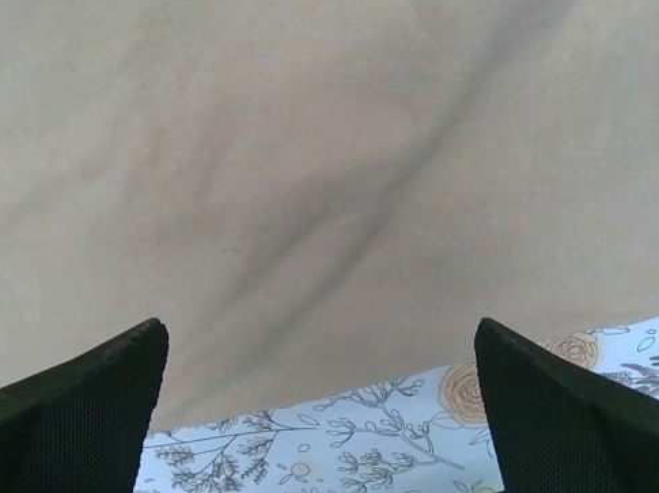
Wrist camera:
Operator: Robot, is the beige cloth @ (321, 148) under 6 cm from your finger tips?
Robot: Nope
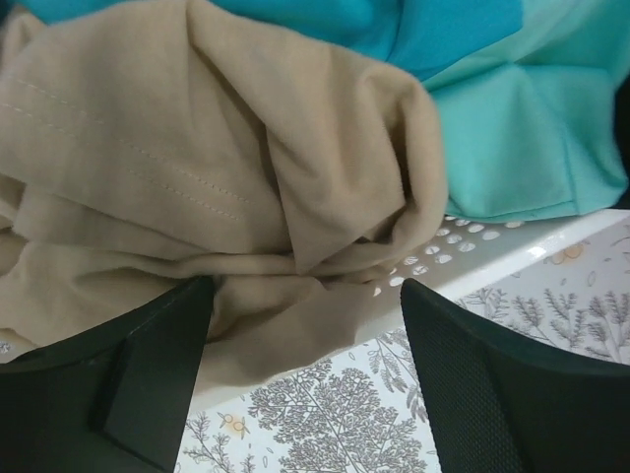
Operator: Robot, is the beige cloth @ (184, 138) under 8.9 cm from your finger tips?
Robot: Yep
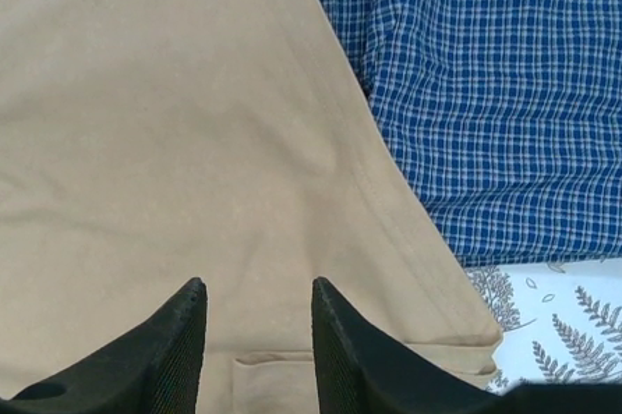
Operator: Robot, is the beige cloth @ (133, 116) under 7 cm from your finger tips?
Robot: Nope
